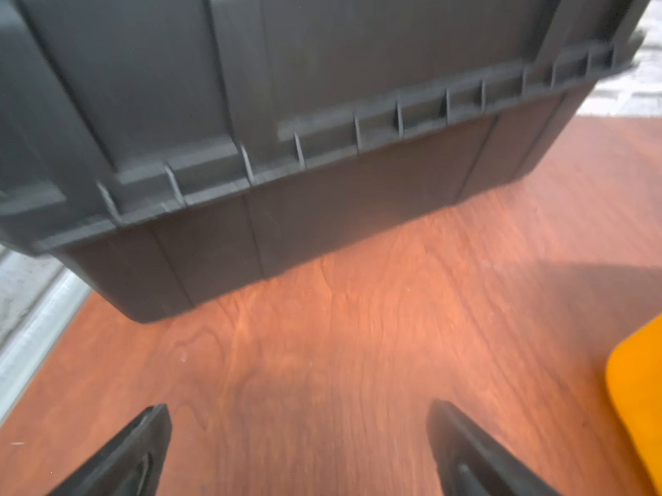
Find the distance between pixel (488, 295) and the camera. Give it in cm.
22.3 cm

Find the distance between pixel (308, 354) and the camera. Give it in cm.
18.4 cm

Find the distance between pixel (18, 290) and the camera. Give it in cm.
21.5 cm

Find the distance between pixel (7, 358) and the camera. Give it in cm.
20.2 cm

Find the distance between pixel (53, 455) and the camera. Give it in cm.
13.7 cm

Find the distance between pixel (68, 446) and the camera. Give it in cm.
14.1 cm

